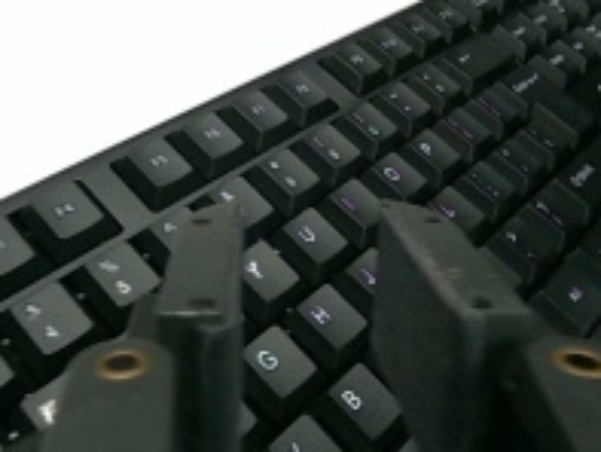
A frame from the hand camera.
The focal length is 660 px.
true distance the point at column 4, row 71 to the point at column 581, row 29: 23 cm
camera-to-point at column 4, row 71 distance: 21 cm
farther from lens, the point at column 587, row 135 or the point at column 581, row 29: The point at column 581, row 29
